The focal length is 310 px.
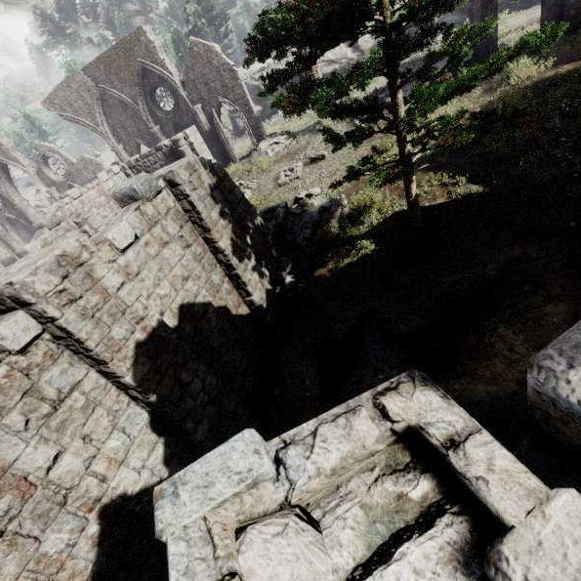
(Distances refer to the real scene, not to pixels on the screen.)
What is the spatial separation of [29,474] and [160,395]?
6.27 feet

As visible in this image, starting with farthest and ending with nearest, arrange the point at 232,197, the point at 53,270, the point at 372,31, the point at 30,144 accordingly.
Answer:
the point at 30,144, the point at 232,197, the point at 372,31, the point at 53,270

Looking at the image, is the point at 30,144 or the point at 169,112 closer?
the point at 169,112

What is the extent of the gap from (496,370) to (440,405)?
6681 millimetres

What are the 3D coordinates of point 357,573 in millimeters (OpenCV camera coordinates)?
(247, 1032, 1155)

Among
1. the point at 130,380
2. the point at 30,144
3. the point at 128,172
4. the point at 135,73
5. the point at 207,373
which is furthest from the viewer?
the point at 30,144

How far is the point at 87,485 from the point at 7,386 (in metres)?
1.84

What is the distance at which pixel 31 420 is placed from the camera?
4.11m

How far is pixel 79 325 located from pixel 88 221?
528 inches

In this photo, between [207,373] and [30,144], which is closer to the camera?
[207,373]

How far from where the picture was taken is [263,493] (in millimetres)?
1245

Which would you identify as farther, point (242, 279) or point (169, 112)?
point (169, 112)

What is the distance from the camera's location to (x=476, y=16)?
48.5ft

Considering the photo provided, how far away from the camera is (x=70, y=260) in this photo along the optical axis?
455cm

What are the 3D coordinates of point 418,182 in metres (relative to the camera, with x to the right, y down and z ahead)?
(5.03, -4.27, 12.18)

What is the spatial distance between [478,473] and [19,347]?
16.8 ft

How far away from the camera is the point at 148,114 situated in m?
22.8

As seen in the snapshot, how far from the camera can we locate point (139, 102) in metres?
22.2

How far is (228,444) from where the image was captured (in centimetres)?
135

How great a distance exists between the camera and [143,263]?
6281 mm

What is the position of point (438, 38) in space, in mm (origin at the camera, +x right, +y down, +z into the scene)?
(11693, -19852, 24236)

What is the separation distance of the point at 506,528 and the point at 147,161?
20849 mm

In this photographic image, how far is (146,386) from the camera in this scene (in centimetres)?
534
